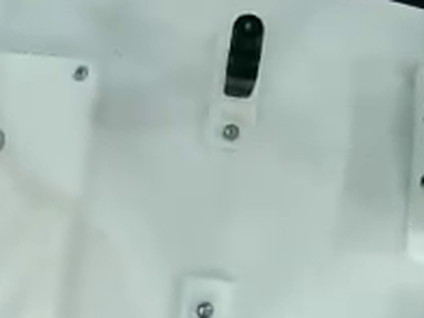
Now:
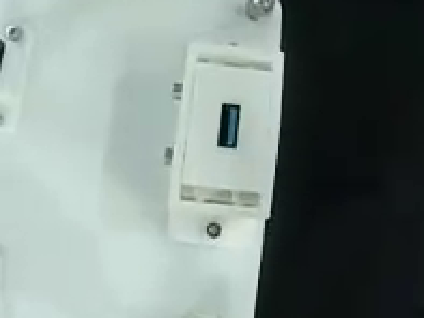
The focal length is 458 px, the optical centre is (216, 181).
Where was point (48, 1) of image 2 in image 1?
[271, 9]
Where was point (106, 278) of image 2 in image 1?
[345, 299]
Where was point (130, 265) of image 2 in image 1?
[368, 285]
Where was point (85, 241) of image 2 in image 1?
[326, 264]
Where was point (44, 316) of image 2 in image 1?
out of view
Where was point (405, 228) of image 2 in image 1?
out of view
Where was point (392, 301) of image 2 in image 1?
out of view
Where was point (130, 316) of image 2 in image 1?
out of view
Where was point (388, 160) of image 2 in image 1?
out of view
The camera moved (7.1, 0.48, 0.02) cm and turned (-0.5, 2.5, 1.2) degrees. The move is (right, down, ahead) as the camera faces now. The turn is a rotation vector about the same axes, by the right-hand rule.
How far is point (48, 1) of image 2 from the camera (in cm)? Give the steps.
In image 1: (271, 9)
Lens distortion: too large to triangulate
Estimated depth ≈ 14.8 cm
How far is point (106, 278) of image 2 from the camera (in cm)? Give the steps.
In image 1: (345, 299)
Lens distortion: too large to triangulate
Estimated depth ≈ 14.1 cm
